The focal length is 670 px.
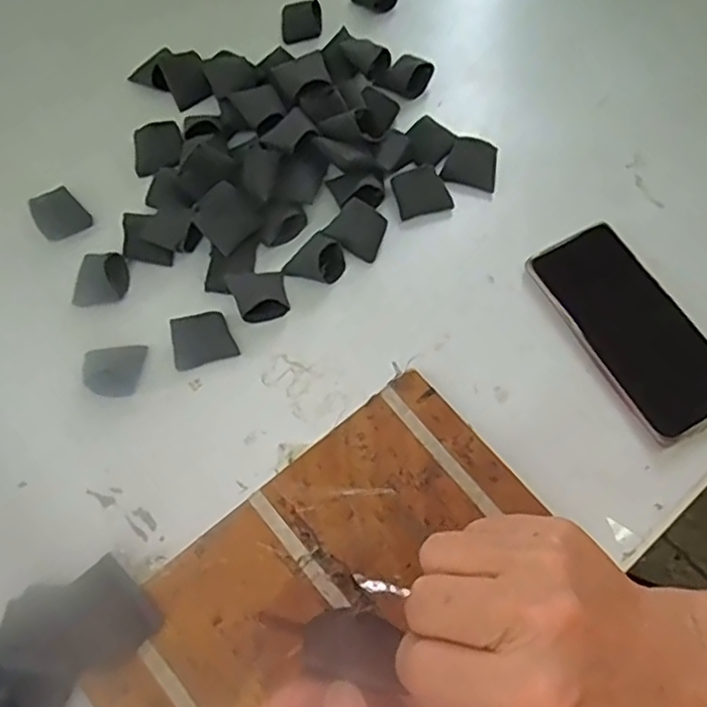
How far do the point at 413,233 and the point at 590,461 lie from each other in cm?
20.8

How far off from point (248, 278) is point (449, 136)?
203mm

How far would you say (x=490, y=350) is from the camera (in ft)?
1.547

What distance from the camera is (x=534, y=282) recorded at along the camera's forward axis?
1.603 feet

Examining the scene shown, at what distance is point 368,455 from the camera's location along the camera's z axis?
428 mm

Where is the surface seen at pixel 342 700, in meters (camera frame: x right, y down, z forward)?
(-0.003, 0.114, 0.218)

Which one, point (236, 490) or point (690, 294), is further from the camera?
point (690, 294)

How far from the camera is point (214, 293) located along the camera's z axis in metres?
0.480

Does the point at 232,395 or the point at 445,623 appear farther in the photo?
the point at 232,395

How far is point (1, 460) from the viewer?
0.440 meters

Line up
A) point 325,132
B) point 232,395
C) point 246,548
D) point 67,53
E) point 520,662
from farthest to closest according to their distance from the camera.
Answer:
1. point 67,53
2. point 325,132
3. point 232,395
4. point 246,548
5. point 520,662

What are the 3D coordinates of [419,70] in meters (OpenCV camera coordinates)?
(0.055, -0.235, 0.552)

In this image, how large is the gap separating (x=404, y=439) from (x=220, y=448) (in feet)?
0.404

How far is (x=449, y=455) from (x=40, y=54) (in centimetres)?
70.8

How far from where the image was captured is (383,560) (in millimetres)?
403

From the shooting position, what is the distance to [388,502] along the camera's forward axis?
16.37 inches

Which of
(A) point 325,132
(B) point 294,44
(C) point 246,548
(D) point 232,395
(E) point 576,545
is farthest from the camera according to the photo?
(B) point 294,44

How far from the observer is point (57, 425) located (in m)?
0.447

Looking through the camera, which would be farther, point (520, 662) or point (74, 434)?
point (74, 434)

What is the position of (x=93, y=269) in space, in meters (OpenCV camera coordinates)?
(-0.190, -0.062, 0.487)

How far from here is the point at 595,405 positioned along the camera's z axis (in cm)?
45.8

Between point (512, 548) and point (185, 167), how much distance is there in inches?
15.07

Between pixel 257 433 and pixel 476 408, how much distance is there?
0.149 m
